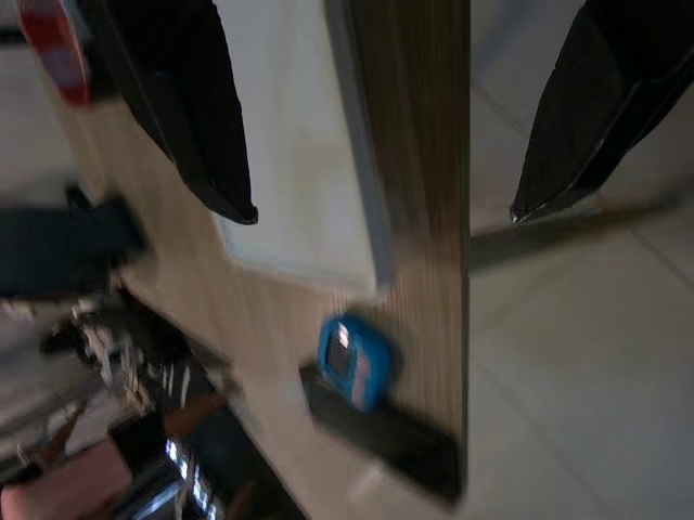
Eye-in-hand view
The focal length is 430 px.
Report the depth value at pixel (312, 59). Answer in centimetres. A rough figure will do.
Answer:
18 cm.
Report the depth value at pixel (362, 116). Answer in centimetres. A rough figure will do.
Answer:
19 cm.
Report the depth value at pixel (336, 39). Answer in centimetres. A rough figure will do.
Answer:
17 cm.
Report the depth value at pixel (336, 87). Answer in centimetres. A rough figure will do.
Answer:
18 cm.
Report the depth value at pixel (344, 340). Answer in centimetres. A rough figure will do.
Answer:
27 cm.
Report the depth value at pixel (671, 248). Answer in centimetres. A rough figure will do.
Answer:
86 cm.
